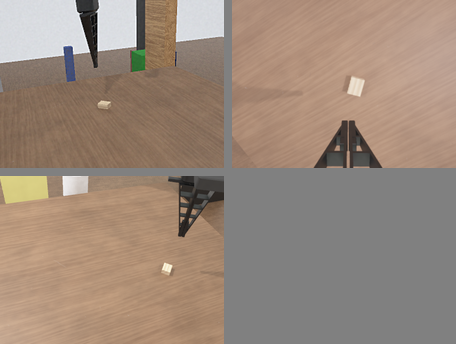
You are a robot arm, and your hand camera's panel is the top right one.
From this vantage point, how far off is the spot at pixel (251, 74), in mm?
272

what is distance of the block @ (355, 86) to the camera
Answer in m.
0.259

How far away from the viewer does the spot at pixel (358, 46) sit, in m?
0.256

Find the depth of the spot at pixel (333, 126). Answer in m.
0.288

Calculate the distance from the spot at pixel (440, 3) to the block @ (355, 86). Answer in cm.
16.5

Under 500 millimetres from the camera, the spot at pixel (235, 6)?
Yes

